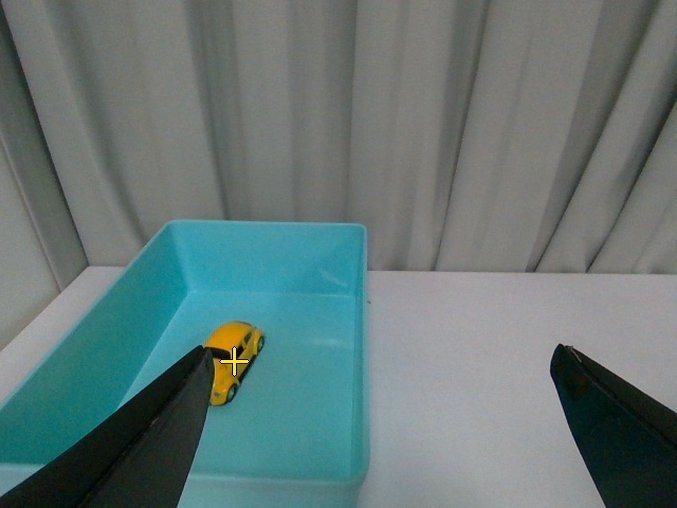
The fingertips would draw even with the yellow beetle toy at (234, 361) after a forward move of 21 centimetres.
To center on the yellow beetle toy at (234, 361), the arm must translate left.
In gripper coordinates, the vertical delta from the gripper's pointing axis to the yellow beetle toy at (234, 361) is 20 centimetres down.
